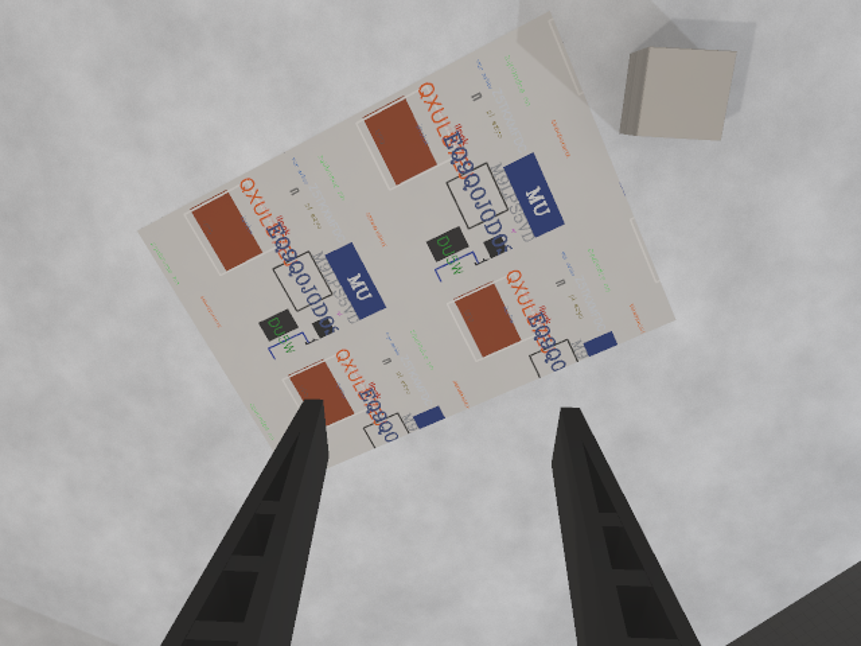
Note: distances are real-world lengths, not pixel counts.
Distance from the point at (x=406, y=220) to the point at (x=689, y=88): 18.1 centimetres
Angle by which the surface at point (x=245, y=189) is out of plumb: 90 degrees
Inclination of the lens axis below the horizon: 72 degrees
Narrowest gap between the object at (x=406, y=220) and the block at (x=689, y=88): 1.0 centimetres
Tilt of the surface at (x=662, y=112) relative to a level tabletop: 0 degrees
